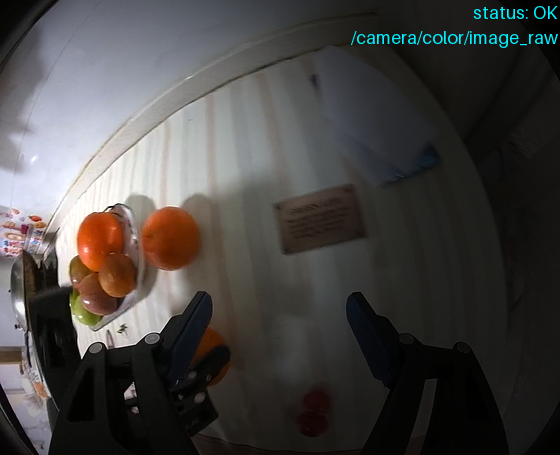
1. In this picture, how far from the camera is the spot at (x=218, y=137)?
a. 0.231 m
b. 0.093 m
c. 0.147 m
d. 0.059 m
a
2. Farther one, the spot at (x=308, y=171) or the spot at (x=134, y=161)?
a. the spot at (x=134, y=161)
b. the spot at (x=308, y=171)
a
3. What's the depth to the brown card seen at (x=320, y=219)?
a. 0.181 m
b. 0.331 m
a
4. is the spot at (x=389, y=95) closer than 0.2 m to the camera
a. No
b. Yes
b
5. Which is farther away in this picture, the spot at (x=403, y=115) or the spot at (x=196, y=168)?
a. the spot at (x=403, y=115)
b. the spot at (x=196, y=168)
b
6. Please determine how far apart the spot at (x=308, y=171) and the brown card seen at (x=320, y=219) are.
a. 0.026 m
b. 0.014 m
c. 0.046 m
c
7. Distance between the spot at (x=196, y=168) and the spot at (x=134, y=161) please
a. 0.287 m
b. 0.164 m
b
